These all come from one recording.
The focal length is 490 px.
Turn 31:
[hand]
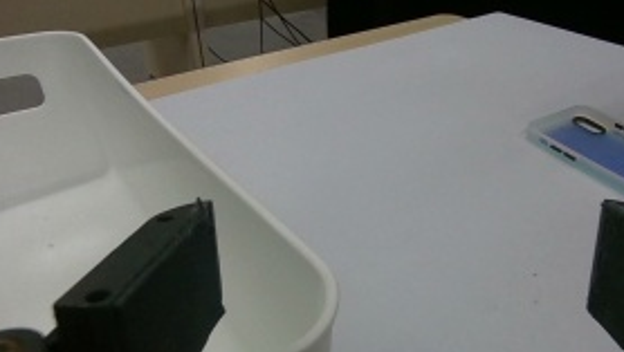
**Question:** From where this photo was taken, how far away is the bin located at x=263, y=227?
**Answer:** The bin located at x=263, y=227 sits about 154 millimeters away.

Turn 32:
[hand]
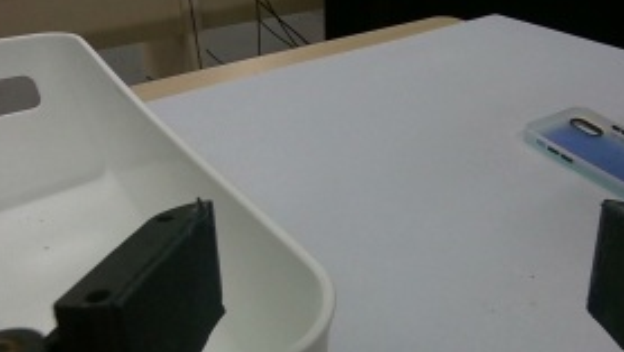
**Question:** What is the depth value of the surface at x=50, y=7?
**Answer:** It's roughly 1381 millimeters from the lens.

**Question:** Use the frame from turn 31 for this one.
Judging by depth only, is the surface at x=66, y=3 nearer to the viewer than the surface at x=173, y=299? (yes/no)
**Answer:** no

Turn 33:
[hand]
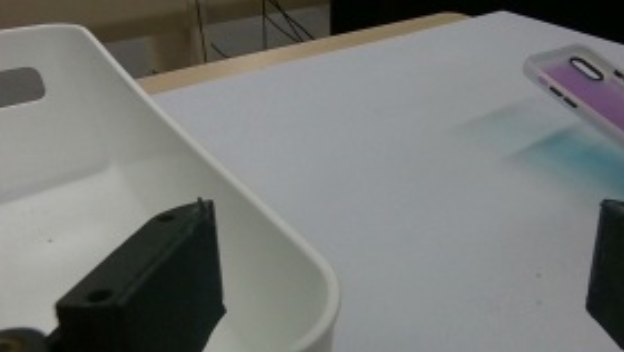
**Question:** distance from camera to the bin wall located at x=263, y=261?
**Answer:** That's 162 millimeters.

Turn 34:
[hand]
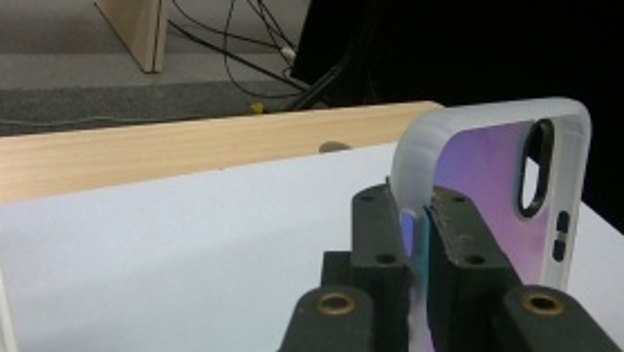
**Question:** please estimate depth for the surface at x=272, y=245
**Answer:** Roughly 372 millimeters.

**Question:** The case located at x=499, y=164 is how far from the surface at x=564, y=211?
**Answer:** Best guess: 43 millimeters.

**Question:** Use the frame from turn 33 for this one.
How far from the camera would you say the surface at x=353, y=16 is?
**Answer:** Its depth is about 1547 millimeters.

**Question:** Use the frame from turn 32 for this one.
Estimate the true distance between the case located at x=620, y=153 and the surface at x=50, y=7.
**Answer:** I'd say 1445 millimeters.

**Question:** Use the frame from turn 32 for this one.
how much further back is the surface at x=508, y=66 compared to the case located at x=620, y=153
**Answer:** Around 165 millimeters, I think.

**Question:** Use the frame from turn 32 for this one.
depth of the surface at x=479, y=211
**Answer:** The depth is 306 millimeters.

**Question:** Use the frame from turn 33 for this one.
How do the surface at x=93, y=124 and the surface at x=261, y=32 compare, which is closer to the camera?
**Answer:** Closer: the surface at x=93, y=124

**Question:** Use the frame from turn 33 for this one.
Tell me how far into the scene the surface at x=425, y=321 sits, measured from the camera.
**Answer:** Somewhere near 230 millimeters.

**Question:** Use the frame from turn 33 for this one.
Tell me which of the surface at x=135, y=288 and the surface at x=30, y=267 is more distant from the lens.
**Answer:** The farther one is the surface at x=30, y=267.

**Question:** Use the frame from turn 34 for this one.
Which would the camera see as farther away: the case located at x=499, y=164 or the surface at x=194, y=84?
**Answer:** Farther: the surface at x=194, y=84

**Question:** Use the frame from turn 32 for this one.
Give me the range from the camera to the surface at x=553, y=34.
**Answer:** Estimated at 628 millimeters.

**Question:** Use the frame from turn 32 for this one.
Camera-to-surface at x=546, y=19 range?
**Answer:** I'd say 1123 millimeters.

